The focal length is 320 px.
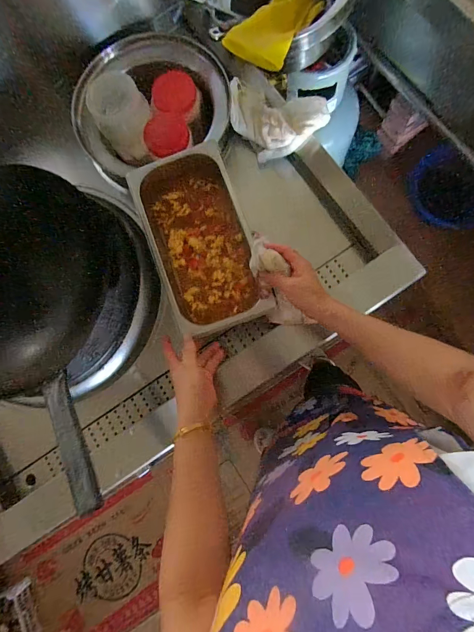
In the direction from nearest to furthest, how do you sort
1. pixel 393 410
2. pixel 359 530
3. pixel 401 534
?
pixel 401 534, pixel 359 530, pixel 393 410

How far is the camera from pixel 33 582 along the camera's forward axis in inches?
52.67

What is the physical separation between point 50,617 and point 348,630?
1.732 m

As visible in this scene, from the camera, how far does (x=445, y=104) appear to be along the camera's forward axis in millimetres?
889

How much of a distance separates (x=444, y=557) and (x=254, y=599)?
0.471 feet

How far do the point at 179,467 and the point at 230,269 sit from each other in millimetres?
344

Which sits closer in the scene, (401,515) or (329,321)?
(401,515)

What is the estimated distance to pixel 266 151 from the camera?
26.35 inches

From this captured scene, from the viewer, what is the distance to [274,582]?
0.789 ft

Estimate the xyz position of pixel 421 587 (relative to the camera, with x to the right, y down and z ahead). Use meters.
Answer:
(0.098, 0.144, 0.172)

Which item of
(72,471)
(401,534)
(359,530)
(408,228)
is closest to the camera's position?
(401,534)

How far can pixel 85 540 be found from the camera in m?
1.415

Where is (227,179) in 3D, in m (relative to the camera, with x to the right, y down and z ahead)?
(-0.018, -0.243, 0.579)

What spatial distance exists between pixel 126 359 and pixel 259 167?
502 millimetres

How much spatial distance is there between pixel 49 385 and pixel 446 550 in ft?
1.718

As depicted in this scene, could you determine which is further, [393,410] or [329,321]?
[393,410]

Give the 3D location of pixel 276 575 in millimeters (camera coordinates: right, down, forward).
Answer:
(30, 195, 244)

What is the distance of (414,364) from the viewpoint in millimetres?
417

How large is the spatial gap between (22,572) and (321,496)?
1688 millimetres

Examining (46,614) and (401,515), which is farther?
(46,614)

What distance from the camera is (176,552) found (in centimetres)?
37.7

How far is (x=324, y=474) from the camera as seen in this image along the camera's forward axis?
30.2 cm

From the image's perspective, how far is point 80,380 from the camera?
0.613 m
